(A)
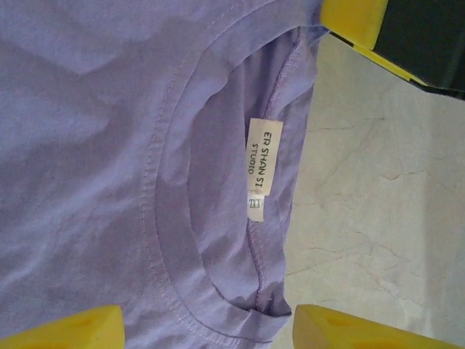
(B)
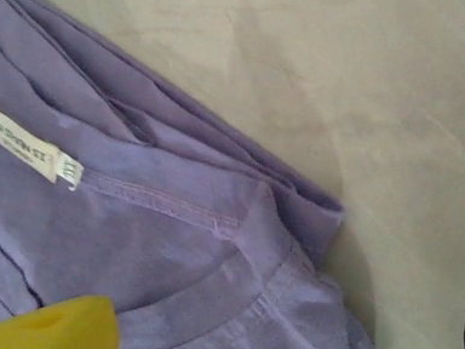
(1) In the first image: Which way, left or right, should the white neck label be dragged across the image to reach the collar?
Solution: left
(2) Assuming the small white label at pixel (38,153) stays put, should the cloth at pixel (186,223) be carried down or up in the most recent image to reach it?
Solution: up
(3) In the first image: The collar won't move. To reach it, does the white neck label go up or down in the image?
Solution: down
